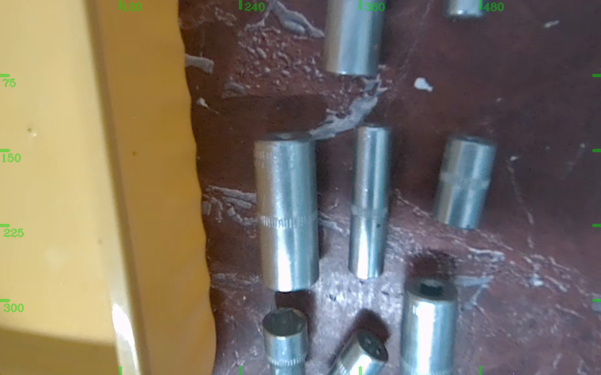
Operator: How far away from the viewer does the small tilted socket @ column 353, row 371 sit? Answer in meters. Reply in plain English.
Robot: The small tilted socket @ column 353, row 371 appears at a camera distance of 0.153 m.
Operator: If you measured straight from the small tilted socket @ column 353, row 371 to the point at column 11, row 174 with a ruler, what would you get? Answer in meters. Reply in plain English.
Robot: Between the small tilted socket @ column 353, row 371 and the point at column 11, row 174, the distance is 0.153 m.
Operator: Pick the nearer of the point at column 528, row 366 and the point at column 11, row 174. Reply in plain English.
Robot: Depth-wise, of the point at column 528, row 366 and the point at column 11, row 174, the nearer is the point at column 528, row 366.
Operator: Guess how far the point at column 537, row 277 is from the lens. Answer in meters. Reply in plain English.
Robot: From the look of it, the point at column 537, row 277 is 0.143 m from the camera.
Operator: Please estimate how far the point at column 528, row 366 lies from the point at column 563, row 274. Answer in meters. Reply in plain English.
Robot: Measured point to point, the point at column 528, row 366 and the point at column 563, row 274 are 0.033 m apart.
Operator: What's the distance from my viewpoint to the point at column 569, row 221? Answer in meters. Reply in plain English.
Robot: From the look of it, the point at column 569, row 221 is 0.136 m from the camera.
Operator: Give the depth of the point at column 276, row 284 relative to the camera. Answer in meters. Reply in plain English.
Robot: The distance from the camera to the point at column 276, row 284 is 0.145 m.
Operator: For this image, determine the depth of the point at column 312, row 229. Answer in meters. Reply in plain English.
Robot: The depth of the point at column 312, row 229 is 0.143 m.
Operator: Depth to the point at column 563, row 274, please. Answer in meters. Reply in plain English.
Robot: The point at column 563, row 274 appears at a camera distance of 0.140 m.
